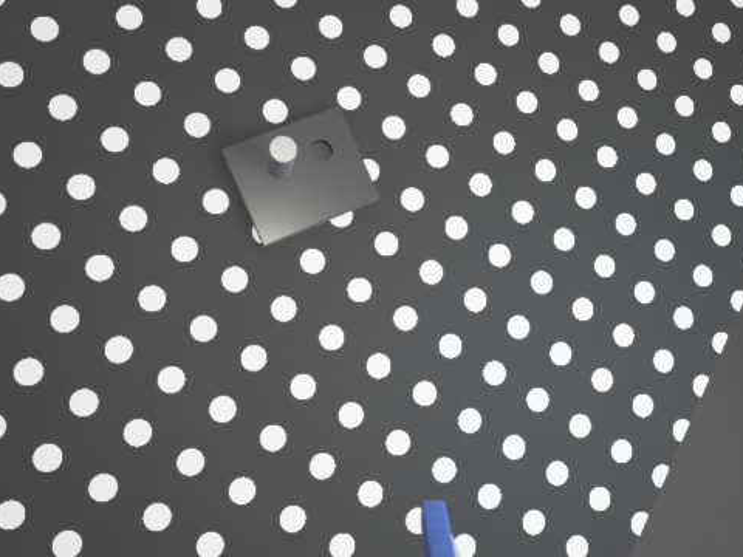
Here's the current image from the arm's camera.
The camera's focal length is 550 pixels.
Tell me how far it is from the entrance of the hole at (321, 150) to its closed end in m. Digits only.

0.007

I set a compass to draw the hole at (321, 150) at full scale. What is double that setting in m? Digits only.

0.017

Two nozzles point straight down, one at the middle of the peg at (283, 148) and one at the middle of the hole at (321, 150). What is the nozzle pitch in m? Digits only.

0.034

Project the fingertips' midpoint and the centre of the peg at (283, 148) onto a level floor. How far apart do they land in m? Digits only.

0.167

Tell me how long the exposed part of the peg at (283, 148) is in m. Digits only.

0.042

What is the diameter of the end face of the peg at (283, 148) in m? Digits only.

0.018

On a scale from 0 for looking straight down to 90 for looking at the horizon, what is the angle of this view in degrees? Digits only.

14

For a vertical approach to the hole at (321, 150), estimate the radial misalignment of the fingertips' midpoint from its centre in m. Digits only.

0.190

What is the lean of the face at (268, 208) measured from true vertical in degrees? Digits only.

90

